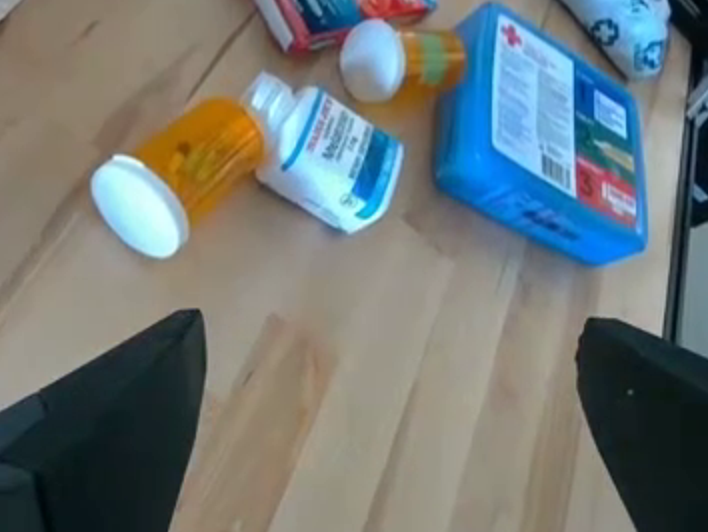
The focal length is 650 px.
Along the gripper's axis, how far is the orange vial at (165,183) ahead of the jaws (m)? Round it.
Measured along the approach axis, the fingertips are short of the orange vial at (165,183) by 0.16 m.
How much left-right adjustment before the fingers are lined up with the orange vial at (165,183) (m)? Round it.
The off-center distance of the orange vial at (165,183) from the gripper centerline is 0.08 m left.
